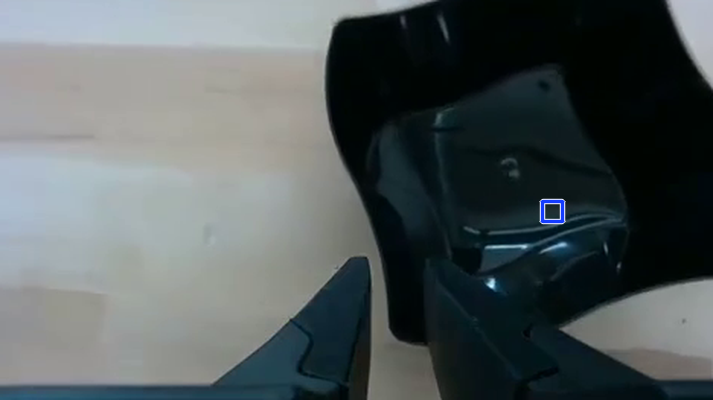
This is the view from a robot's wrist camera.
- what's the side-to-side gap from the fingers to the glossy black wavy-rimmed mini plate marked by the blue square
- For the glossy black wavy-rimmed mini plate marked by the blue square: 0.041 metres right.
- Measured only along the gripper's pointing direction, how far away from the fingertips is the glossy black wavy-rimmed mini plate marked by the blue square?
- That'd be 0.030 metres.
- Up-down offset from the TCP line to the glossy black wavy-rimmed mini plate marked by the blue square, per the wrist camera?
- I'd say 0.005 metres up.
